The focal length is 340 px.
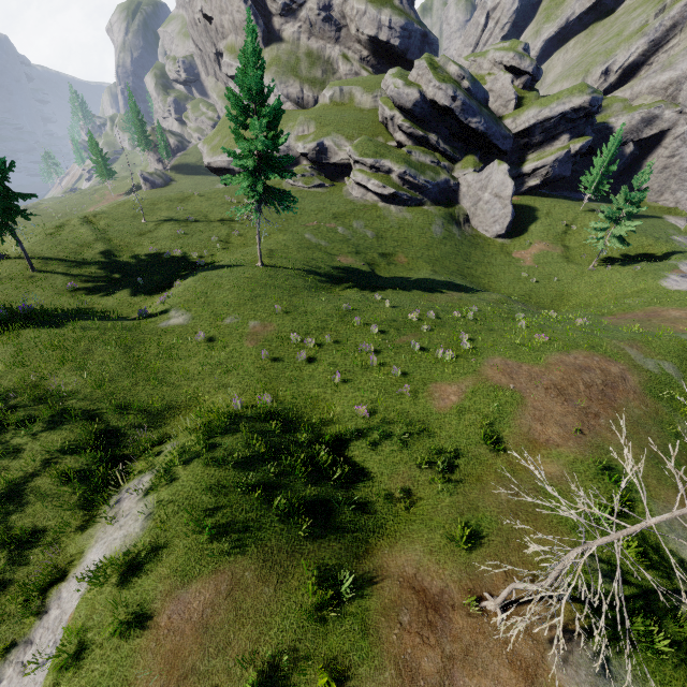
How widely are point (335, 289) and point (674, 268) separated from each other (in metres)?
34.6

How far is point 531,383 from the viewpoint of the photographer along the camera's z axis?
1698 cm

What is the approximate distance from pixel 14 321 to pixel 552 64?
9333cm

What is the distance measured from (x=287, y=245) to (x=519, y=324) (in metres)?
22.0

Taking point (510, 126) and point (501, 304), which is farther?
point (510, 126)

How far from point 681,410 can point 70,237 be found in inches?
1821

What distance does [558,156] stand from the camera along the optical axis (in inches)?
1860

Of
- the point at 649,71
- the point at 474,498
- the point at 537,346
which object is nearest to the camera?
the point at 474,498

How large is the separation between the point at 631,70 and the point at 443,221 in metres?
44.4

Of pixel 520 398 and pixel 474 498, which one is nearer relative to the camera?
pixel 474 498

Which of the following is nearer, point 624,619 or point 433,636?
point 433,636

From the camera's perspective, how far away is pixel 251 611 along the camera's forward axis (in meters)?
8.60

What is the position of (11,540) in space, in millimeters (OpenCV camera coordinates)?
(-10443, 6191, 10797)

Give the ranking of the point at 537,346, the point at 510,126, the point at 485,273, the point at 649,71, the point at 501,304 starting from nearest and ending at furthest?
1. the point at 537,346
2. the point at 501,304
3. the point at 485,273
4. the point at 510,126
5. the point at 649,71

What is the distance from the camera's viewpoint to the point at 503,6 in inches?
2714

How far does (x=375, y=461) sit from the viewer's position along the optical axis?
547 inches

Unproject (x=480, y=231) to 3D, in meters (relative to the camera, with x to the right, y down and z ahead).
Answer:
(18.98, -15.55, 47.62)

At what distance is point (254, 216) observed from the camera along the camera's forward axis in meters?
24.5

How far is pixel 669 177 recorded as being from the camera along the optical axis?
50750mm

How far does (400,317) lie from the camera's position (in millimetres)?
24078

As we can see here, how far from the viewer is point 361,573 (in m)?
9.89

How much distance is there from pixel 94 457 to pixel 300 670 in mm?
10674

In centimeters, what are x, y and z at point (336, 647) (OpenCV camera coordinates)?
(-17, 725, 818)
